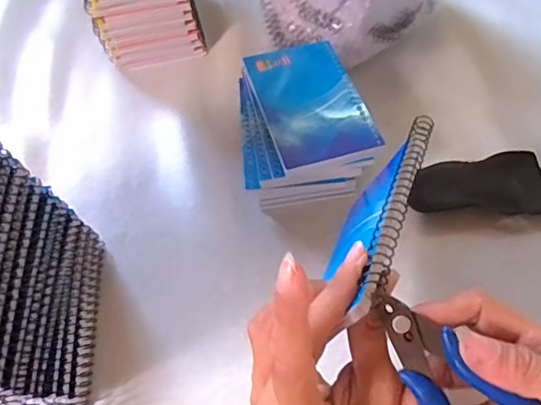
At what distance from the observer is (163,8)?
515 mm

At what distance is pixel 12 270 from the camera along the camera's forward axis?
31.4cm

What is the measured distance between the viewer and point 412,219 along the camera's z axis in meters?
0.43

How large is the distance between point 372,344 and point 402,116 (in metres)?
0.30

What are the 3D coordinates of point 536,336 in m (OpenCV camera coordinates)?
(0.123, 0.062, 0.242)

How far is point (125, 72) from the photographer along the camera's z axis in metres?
0.55

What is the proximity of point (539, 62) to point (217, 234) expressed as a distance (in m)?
0.37

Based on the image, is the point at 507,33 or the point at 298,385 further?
the point at 507,33

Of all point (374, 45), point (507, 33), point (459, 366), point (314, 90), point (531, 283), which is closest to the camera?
point (459, 366)

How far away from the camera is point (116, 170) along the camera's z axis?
1.593 feet

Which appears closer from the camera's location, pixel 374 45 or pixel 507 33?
pixel 374 45

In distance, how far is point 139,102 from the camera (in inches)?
20.97

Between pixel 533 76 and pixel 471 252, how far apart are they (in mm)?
216

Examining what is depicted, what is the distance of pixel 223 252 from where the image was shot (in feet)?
1.44

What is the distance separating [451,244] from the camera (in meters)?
0.42

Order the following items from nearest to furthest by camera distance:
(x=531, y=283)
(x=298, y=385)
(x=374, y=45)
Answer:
(x=298, y=385) → (x=531, y=283) → (x=374, y=45)

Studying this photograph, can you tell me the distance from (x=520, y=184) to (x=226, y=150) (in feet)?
0.84

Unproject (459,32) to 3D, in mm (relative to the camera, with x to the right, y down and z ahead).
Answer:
(203, -183, 553)

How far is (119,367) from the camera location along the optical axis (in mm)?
388

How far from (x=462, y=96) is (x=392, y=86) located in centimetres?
6.9

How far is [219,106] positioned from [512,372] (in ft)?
1.21

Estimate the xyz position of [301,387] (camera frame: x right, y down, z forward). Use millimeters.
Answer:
(13, 72, 212)

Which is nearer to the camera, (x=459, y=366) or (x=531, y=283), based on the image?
(x=459, y=366)
